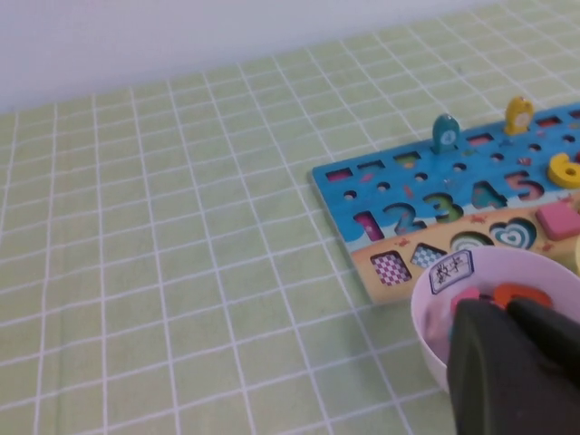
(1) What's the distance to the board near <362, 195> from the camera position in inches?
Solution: 20.4
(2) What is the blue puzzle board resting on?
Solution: The blue puzzle board is on a tiled surface.
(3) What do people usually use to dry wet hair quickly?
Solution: a hair dryer
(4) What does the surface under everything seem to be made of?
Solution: square tiles
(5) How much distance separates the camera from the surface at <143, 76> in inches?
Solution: 28.4
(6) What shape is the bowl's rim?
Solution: round
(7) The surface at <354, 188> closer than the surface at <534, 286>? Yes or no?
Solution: no
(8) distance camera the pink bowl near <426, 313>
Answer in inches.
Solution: 15.5
